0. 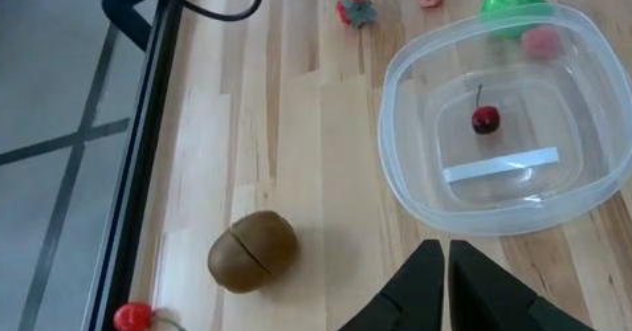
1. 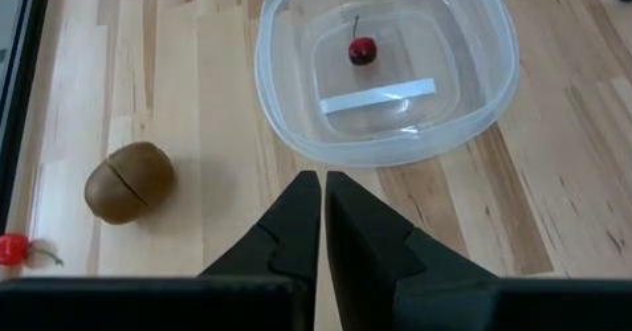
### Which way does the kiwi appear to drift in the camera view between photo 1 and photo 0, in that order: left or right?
right

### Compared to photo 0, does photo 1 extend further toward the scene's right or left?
right

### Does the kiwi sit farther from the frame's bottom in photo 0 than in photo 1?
no

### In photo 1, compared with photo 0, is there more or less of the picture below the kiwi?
more

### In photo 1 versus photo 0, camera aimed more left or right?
right

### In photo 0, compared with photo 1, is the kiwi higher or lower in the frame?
lower

